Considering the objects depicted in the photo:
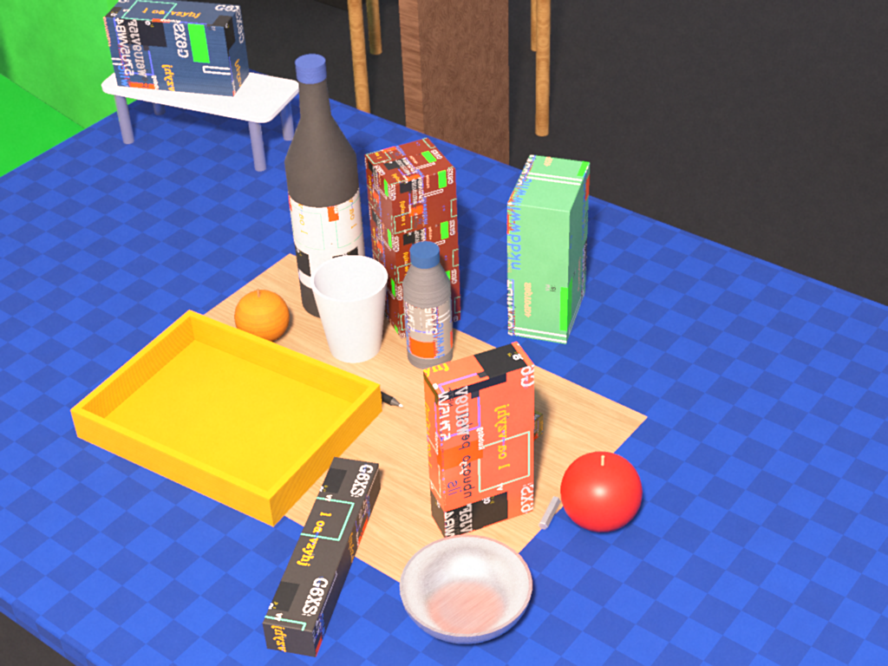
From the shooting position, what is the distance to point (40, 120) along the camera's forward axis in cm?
223.3

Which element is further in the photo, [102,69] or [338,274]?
[102,69]

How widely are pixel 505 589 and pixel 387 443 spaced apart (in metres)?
0.229

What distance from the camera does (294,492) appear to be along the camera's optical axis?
134.8 cm

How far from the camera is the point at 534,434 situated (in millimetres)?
1406

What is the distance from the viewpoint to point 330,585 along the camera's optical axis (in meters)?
1.230

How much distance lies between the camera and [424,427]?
143.3cm

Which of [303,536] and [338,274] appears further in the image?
[338,274]

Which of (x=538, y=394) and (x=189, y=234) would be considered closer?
(x=538, y=394)

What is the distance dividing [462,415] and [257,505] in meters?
0.235

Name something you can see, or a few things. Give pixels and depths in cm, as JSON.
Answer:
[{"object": "cup", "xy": [354, 317], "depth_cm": 146.6}, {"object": "box", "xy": [480, 439], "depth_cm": 125.0}]

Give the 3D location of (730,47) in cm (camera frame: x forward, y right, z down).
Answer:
(329.6, 66.9, -66.7)

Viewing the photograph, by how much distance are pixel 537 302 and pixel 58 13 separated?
163.6 centimetres

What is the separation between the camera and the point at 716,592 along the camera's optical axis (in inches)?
49.35

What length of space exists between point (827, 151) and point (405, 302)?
1728 mm

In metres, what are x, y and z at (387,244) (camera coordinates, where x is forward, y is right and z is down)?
(1.487, -0.060, -0.094)

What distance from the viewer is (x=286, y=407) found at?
145.9 centimetres

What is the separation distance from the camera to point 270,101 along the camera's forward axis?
179.2 cm
